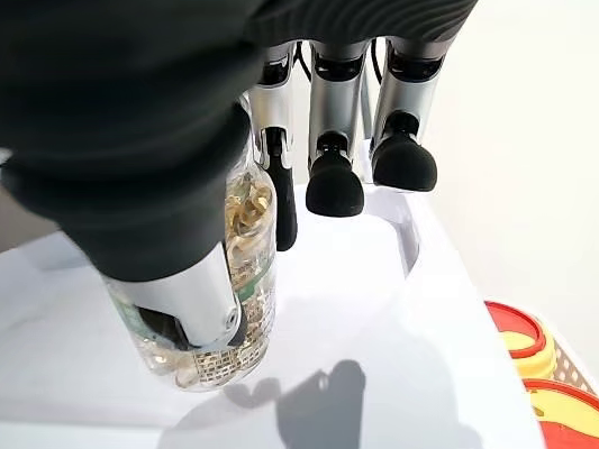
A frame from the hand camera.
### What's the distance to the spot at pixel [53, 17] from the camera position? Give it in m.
The camera is 0.042 meters from the spot at pixel [53, 17].

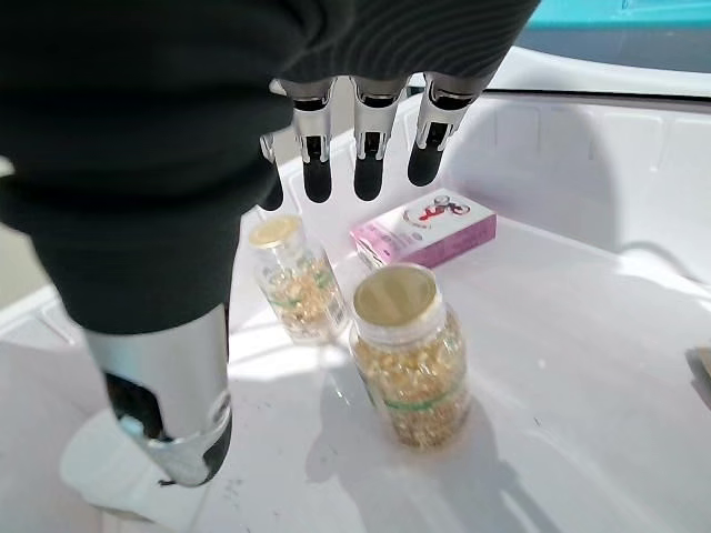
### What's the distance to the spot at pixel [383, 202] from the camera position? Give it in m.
The camera is 0.335 meters from the spot at pixel [383, 202].

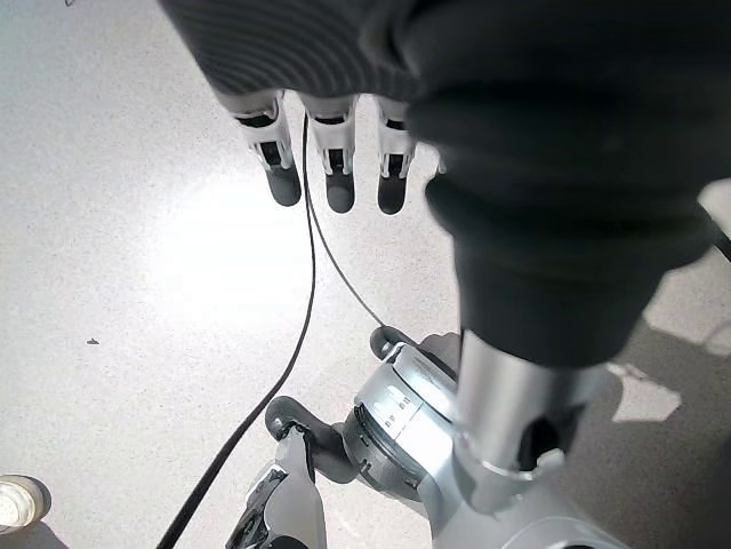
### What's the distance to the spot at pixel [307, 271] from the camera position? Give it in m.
The camera is 0.595 meters from the spot at pixel [307, 271].

